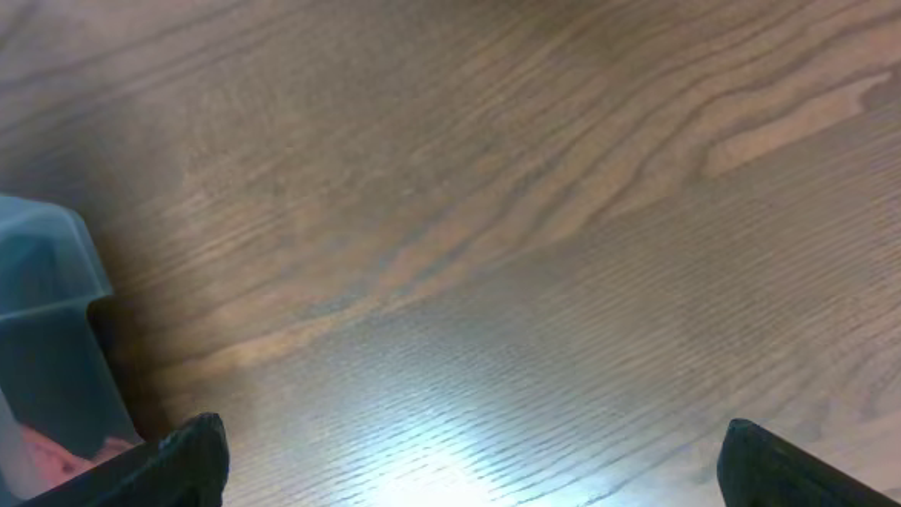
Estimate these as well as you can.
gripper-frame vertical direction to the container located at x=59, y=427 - Down.
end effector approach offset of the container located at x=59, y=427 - 0.132 metres.
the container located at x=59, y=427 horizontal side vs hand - Left.
